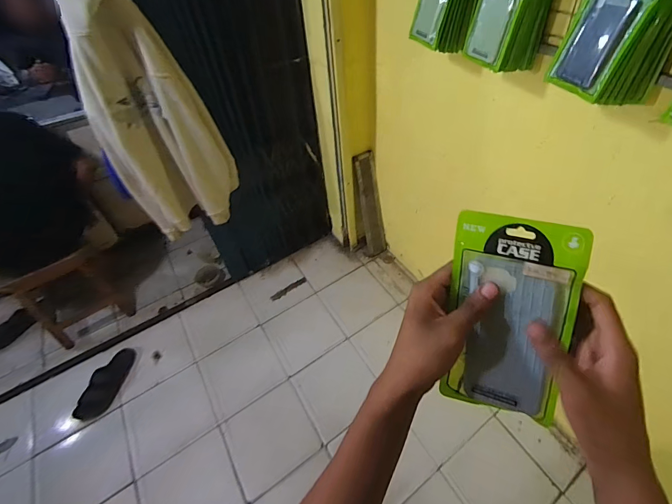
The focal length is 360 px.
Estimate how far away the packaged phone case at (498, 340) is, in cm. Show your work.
Opposite edges: (527, 218), (495, 408)
True size: about 18.8 cm
Size in the image = sqrt((527 - 495)^2 + (408 - 218)^2) = 193 px
Depth = focal length * true size / size in the image = 360 * 18.8 / 193 = 35.1 cm
